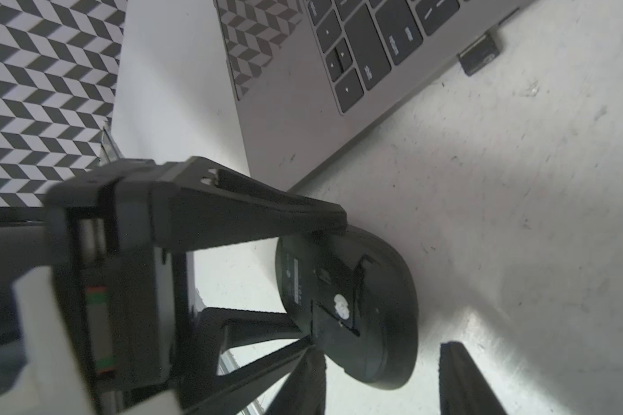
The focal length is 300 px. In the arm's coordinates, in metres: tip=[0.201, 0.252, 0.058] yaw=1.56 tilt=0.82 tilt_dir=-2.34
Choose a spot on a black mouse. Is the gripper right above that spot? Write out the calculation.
Black mouse: pixel (373, 298)
Spot straight below the gripper: (407, 316)
Offset right in the picture ~ -0.012 m
Offset up in the picture ~ 0.006 m
Picture right, in the arm's axes = (cos(yaw), sin(yaw)) = (cos(1.56), sin(1.56)) = (0.011, 1.000)
Picture up, in the arm's axes = (-sin(yaw), cos(yaw)) = (-1.000, 0.011)
Move = offset right * picture right + offset up * picture up = -0.012 * (0.011, 1.000) + 0.006 * (-1.000, 0.011) = (-0.006, -0.012) m
Target = tip + move = (0.201, 0.252) + (-0.006, -0.012) = (0.195, 0.240) m
Distance to move = sqrt((-0.006)**2 + (-0.012)**2) = 0.013 m
Lined up (within 0.02 m)? 0.013 < 0.02, so yes
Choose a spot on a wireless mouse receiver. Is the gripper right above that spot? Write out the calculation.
Wireless mouse receiver: pixel (482, 53)
Spot straight below the gripper: (407, 316)
Offset right in the picture ~ 0.030 m
Offset up in the picture ~ 0.097 m
Picture right, in the arm's axes = (cos(yaw), sin(yaw)) = (cos(1.56), sin(1.56)) = (0.011, 1.000)
Picture up, in the arm's axes = (-sin(yaw), cos(yaw)) = (-1.000, 0.011)
Move = offset right * picture right + offset up * picture up = 0.030 * (0.011, 1.000) + 0.097 * (-1.000, 0.011) = (-0.097, 0.031) m
Target = tip + move = (0.201, 0.252) + (-0.097, 0.031) = (0.104, 0.283) m
Distance to move = sqrt((-0.097)**2 + 0.031**2) = 0.102 m
Lined up (within 0.02 m)? 0.102 >= 0.02, so no
